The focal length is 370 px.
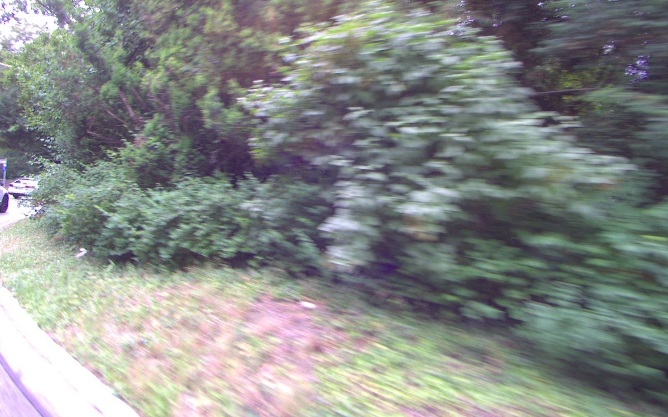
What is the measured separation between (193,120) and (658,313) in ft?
16.0

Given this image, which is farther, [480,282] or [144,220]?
[144,220]

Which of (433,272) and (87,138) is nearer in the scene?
(433,272)

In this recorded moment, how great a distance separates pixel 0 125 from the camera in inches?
1718

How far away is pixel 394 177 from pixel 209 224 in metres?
2.30

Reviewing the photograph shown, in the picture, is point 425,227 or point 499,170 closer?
point 425,227

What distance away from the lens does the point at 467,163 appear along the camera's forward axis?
8.21 ft

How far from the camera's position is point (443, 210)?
7.87ft

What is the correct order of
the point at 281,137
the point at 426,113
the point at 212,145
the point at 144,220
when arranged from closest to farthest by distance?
the point at 426,113
the point at 281,137
the point at 144,220
the point at 212,145

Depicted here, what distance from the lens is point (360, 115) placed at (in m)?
2.74

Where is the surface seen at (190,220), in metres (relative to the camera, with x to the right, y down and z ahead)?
(-1.63, 0.13, 4.25)

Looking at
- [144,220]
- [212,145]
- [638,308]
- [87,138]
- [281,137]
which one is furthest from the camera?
[87,138]

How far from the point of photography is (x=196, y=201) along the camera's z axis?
4.31m

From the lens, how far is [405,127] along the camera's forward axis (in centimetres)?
259

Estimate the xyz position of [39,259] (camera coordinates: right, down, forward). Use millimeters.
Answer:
(-4596, 764, 5797)

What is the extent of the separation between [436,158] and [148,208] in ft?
11.8

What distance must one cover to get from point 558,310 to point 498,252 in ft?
4.21

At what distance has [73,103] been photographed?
586 cm

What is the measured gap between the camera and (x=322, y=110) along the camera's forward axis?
364cm

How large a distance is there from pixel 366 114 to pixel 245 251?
194cm

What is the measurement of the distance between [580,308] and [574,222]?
560mm

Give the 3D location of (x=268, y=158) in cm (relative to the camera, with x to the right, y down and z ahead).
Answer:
(-63, -46, 361)

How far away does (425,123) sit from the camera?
8.74 ft
